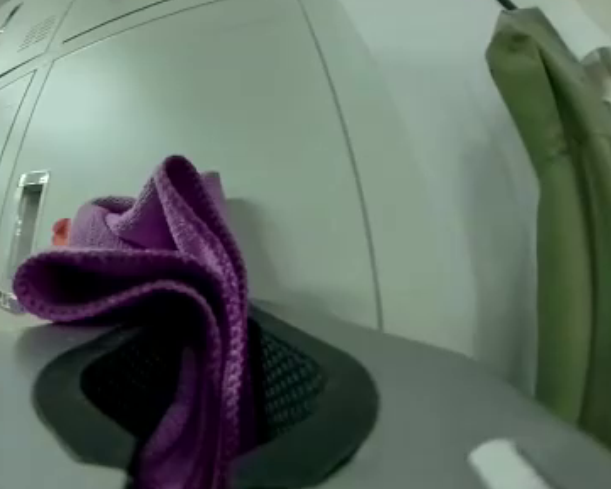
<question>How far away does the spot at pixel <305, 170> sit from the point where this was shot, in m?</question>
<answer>0.13 meters</answer>
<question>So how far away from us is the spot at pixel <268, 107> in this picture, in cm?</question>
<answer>13 centimeters</answer>
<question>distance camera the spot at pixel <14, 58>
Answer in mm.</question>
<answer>131 millimeters</answer>
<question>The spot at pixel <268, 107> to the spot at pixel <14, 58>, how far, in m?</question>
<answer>0.39 meters</answer>
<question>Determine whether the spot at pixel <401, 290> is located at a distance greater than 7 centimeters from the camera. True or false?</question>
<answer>true</answer>
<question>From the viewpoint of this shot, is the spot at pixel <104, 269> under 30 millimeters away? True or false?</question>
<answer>false</answer>
